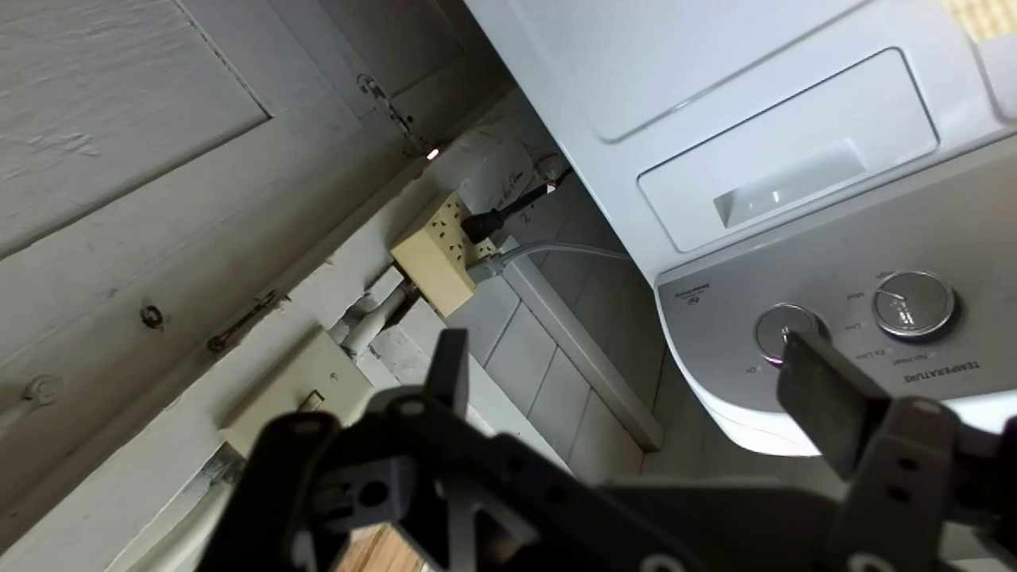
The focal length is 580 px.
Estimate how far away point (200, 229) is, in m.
0.475
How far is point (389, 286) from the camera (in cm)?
52.5
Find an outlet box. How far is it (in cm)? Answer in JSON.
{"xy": [435, 251], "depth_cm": 54.9}
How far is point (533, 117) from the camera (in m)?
0.891
